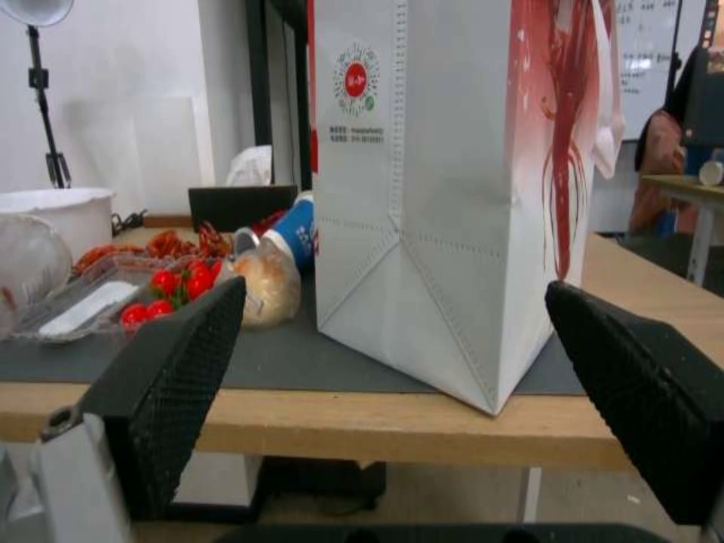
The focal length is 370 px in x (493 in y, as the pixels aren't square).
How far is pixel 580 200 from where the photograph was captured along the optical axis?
0.31 metres

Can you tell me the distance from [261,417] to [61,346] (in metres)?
0.26

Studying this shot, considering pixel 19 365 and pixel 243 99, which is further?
pixel 243 99

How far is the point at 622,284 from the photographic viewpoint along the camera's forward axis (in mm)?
435

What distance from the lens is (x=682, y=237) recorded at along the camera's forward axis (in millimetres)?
1496

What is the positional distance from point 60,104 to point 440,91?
1.01m

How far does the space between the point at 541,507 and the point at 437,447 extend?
1.12 meters

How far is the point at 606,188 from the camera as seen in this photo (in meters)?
2.77

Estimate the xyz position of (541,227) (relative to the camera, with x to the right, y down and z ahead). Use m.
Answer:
(0.124, -0.024, 0.254)

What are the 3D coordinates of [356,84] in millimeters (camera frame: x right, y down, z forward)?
(-6, -112, 287)

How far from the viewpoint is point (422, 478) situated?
1243 millimetres

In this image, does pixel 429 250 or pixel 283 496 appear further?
pixel 283 496

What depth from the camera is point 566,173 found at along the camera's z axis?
27.4 centimetres

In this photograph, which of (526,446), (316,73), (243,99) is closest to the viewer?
(526,446)

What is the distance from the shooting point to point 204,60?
0.81m

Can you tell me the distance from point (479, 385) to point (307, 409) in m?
0.12

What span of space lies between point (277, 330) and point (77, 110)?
839mm

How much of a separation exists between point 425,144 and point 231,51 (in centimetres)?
85.0

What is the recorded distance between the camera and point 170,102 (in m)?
0.81

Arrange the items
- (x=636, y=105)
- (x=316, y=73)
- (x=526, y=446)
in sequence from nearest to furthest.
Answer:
1. (x=526, y=446)
2. (x=316, y=73)
3. (x=636, y=105)

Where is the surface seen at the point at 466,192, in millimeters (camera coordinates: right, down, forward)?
(66, -40, 237)

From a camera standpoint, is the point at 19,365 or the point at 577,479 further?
the point at 577,479

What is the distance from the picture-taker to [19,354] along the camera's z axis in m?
0.35
